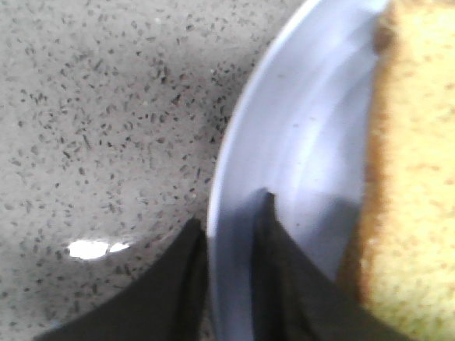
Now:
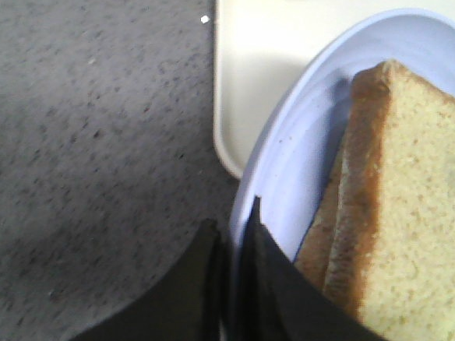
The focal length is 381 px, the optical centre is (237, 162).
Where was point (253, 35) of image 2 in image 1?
out of view
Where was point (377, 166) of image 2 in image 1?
moved
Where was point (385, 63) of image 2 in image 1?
moved
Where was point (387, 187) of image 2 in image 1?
moved
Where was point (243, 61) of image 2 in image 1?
out of view
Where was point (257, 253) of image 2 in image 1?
on the gripper
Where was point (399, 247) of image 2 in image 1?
moved
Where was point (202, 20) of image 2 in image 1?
out of view
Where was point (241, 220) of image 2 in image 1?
moved
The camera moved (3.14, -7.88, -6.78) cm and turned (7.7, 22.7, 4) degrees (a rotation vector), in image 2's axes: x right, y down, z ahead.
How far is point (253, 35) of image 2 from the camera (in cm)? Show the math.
In image 1: out of view, so can't triangulate
Depth by eye ≈ 29.0 cm
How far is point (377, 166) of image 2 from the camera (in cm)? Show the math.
In image 1: it moved, so can't triangulate
Depth by eye ≈ 15.1 cm
